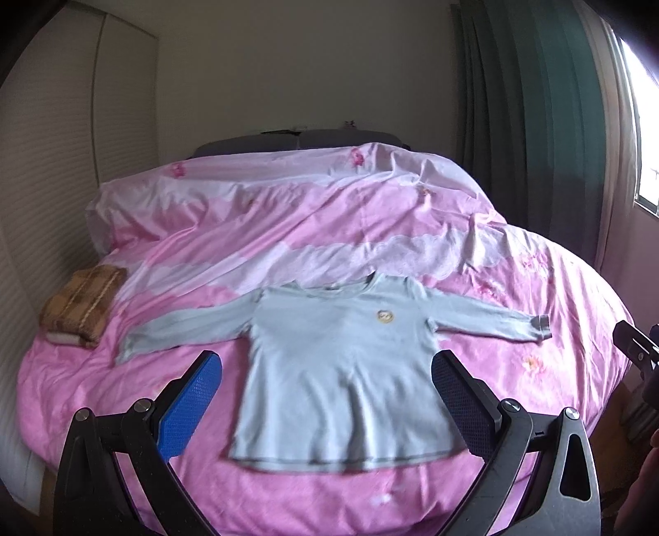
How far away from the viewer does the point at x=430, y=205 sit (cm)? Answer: 71.1 cm
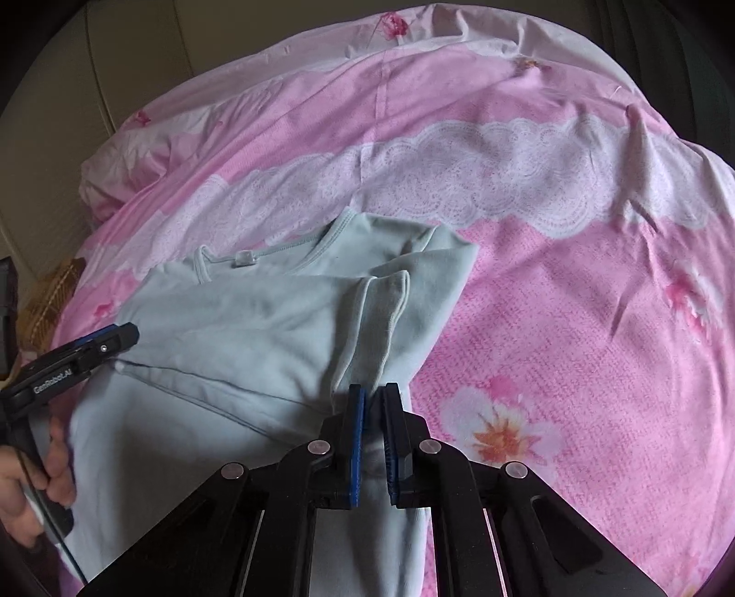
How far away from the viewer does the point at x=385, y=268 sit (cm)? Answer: 16.4 cm
